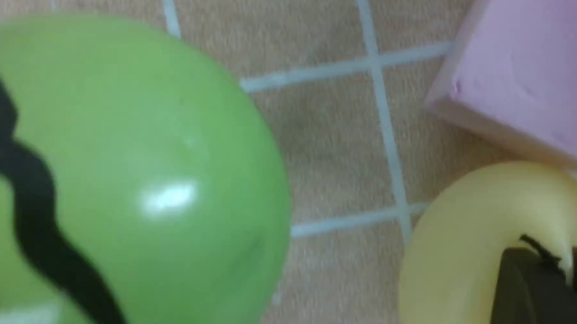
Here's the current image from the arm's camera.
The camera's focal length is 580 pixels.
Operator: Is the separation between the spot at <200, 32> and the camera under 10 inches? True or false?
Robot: true
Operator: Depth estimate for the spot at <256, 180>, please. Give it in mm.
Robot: 94 millimetres
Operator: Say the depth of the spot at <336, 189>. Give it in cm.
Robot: 14.7 centimetres
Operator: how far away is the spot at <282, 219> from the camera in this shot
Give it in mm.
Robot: 101 millimetres
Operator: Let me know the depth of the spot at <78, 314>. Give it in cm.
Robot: 7.9 centimetres
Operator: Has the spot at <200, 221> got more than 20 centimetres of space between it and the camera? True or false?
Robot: false
